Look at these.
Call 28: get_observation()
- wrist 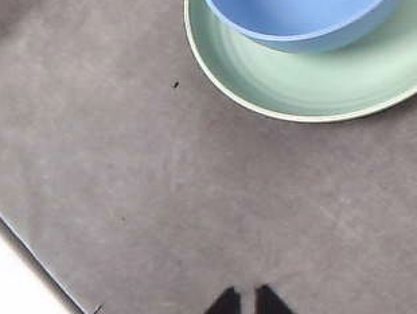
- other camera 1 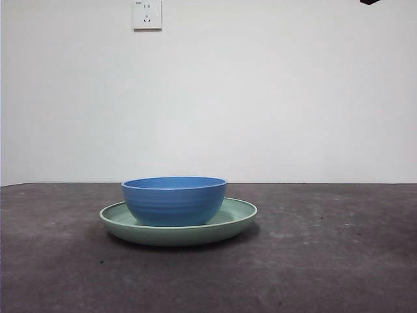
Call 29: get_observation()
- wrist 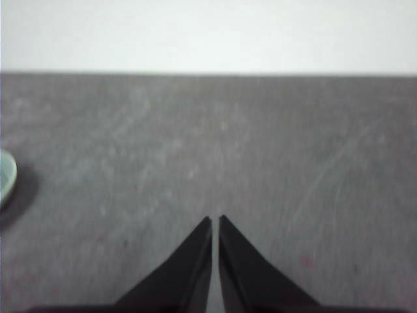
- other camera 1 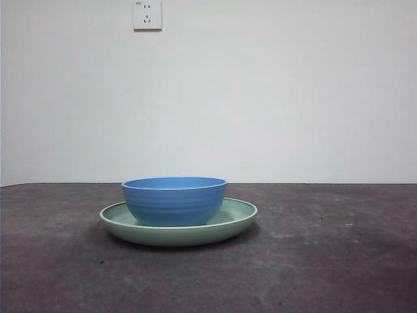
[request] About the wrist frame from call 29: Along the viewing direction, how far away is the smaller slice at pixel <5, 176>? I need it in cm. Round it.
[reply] ~34 centimeters
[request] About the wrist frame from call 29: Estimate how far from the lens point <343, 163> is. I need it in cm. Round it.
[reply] ~37 centimeters
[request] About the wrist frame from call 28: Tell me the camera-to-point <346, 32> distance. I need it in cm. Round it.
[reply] ~33 centimeters
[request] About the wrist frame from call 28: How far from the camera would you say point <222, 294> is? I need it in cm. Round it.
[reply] ~36 centimeters
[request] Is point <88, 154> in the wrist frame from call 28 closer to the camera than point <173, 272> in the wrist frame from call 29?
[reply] no
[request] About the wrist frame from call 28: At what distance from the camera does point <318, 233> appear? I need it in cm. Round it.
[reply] ~35 centimeters
